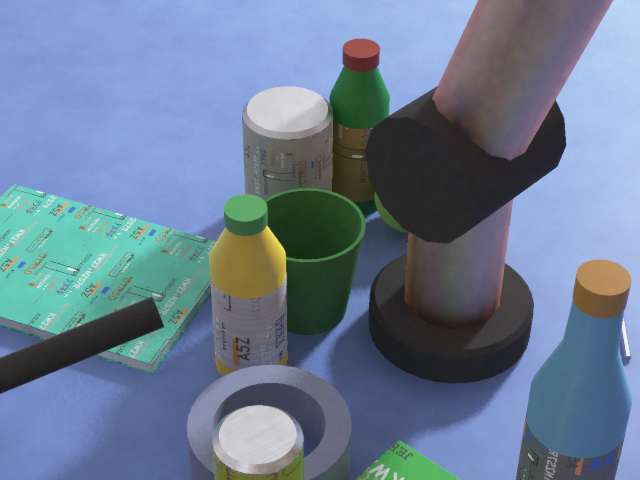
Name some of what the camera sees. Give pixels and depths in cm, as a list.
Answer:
- bottle (248, 289): 90.5 cm
- can (287, 141): 102.8 cm

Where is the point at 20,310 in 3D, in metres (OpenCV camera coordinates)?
(-0.233, 0.055, 1.012)

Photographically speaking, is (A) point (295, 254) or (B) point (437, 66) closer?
(A) point (295, 254)

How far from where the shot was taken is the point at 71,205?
1.113 meters

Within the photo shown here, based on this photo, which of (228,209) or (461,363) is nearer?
(228,209)

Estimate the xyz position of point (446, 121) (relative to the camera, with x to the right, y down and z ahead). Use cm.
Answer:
(8.3, -7.7, 84.8)

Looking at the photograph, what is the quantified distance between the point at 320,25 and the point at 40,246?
0.440 metres

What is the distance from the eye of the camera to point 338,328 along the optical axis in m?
1.015

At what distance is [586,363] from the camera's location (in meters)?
0.736

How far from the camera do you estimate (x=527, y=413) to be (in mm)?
785

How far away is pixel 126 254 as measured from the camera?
106.4cm

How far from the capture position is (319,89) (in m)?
1.273

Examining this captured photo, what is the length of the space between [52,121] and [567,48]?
60.3 cm

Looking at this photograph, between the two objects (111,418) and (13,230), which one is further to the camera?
(13,230)

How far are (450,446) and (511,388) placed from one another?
0.248 ft

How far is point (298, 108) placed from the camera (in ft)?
3.454

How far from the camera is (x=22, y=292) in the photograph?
3.373 ft

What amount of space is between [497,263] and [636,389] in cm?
14.5
